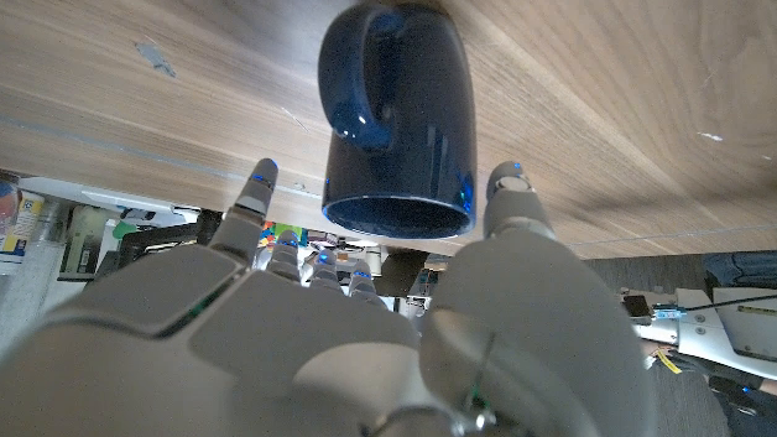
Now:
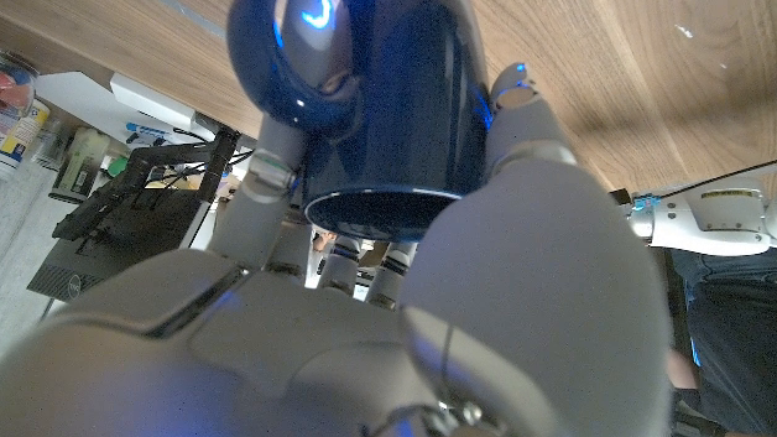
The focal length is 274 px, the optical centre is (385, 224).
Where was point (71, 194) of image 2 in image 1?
[78, 276]
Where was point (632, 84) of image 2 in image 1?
[647, 173]
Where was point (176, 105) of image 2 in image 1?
[151, 200]
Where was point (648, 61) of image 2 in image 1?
[666, 158]
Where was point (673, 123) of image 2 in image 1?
[708, 198]
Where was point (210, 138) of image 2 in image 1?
[193, 219]
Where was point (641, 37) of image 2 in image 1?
[653, 143]
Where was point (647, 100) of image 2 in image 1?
[669, 184]
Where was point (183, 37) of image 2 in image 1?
[133, 164]
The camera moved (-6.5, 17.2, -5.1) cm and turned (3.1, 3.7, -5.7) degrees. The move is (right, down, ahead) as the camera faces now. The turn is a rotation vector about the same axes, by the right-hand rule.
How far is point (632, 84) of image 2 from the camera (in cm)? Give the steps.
In image 1: (647, 173)
Lens distortion: small, but non-square pixels can throw off triangulation
Estimated depth: about 38.0 cm
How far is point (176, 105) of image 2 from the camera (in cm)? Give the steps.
In image 1: (151, 200)
Lens distortion: small, but non-square pixels can throw off triangulation
Estimated depth: about 60.0 cm
